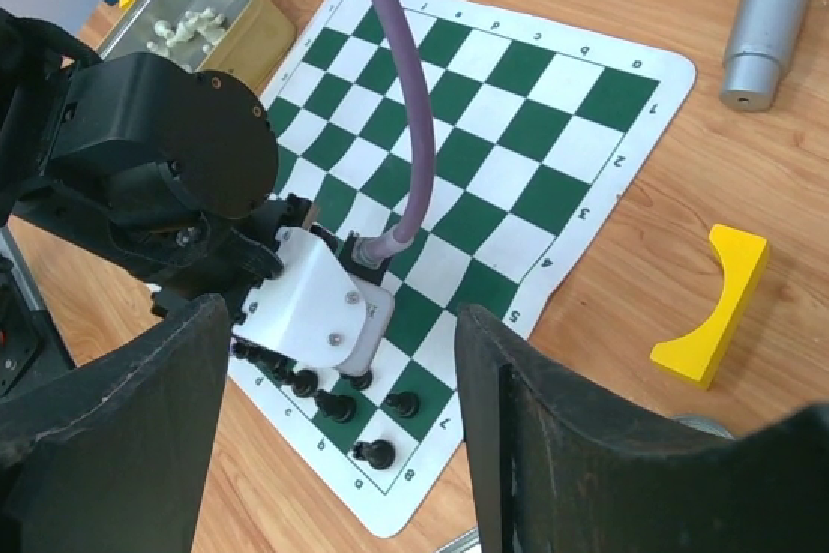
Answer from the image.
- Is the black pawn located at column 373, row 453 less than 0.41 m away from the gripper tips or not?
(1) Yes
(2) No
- 1
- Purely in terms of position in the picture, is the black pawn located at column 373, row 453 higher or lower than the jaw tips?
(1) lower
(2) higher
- 1
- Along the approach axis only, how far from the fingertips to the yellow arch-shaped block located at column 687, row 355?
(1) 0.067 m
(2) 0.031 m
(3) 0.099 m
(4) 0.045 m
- 1
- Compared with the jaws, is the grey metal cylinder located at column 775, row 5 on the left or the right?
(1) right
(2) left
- 1
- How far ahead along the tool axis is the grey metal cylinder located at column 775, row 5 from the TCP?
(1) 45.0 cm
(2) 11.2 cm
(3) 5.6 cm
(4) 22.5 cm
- 4
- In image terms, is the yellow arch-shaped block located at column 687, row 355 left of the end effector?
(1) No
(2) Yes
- 1
